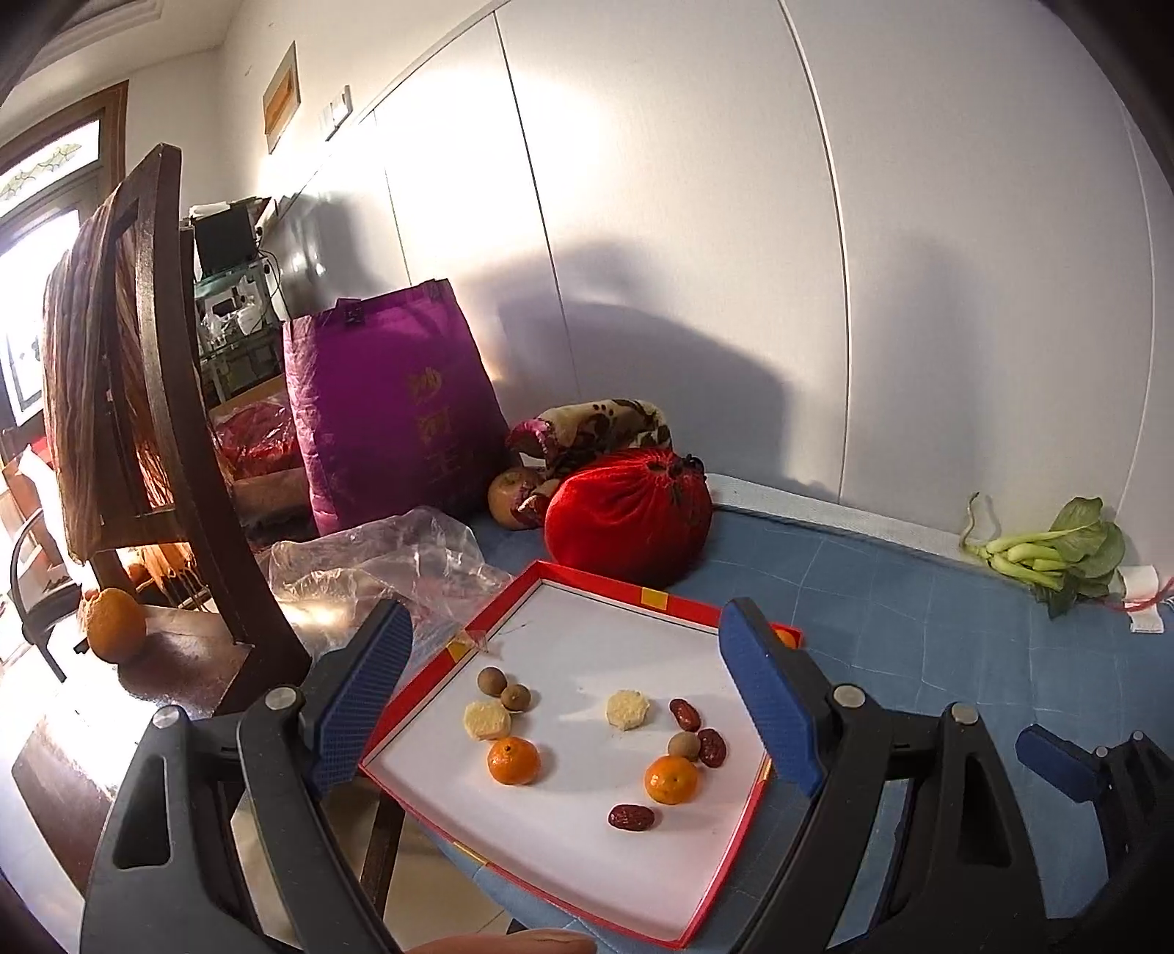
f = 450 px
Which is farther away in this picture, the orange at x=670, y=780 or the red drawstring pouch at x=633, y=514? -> the red drawstring pouch
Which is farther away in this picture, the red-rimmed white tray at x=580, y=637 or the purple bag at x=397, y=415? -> the purple bag
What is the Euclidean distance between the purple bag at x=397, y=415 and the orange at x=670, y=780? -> 42.9 cm
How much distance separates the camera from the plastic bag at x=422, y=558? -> 41.5 cm
